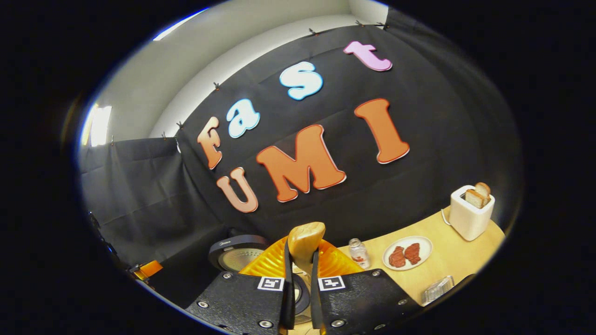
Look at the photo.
Ranking point (230, 148) and the small bottle near (359, 254) by depth, the farther comes out as point (230, 148).
A straight line from point (298, 109) to point (358, 231) would be 726 millimeters long.
Measured from the camera, point (415, 107) is 450 millimeters away.
The wooden spoon near (304, 244) is at a depth of 105 millimeters.
The estimated depth of point (298, 109) from the camera is 630 millimeters.
Between point (358, 231) and point (405, 83), the nearer to the camera turns out to be point (405, 83).
